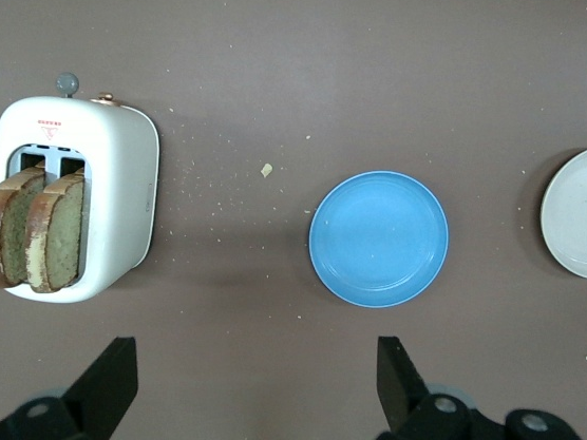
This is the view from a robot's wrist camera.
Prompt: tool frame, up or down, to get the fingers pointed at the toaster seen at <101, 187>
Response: Up.

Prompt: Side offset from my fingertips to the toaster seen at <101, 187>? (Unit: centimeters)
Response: Left: 18.1 centimeters.

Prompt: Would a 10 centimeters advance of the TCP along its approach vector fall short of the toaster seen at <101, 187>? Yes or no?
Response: Yes.

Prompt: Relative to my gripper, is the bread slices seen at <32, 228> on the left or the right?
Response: Left.

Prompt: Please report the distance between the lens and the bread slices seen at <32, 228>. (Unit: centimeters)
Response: 35.7 centimeters.

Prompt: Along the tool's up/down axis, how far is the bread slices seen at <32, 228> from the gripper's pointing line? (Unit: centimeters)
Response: Up: 1.2 centimeters.

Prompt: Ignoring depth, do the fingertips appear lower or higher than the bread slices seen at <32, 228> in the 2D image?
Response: Lower.

